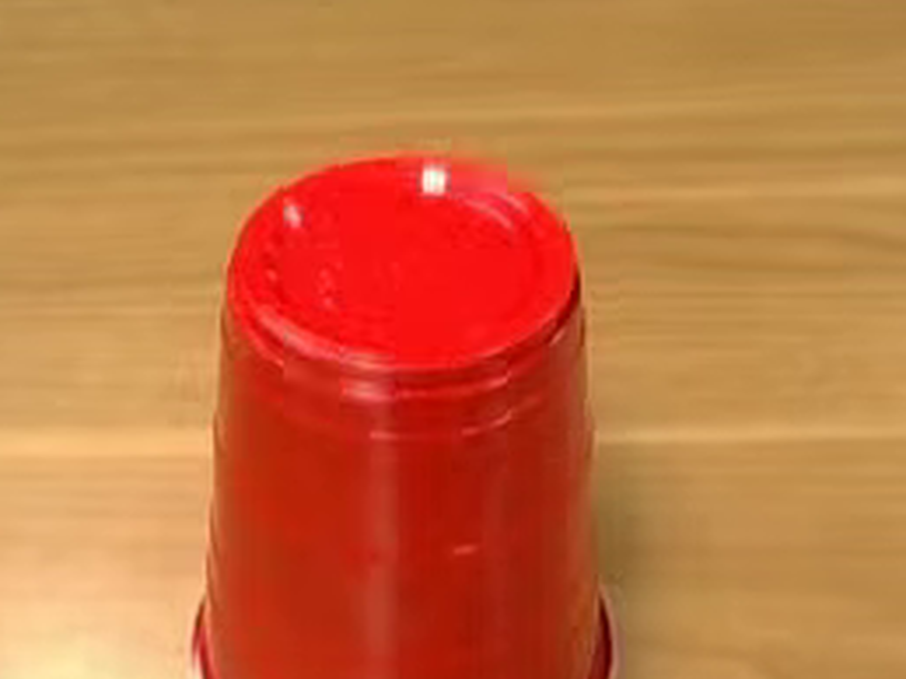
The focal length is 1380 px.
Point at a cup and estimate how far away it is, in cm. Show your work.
Position in the image: (400, 635)
Edge pixels: (215, 488), (589, 488)
Span in pixels = 589 - 215 = 374 px
True span ≈ 7.1 cm
Depth = focal length × true span / span in pixels = 1380 × 7.1 / 374 = 26.2 cm
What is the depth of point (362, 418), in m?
0.226
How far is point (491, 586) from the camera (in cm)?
25.1
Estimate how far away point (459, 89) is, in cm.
49.6
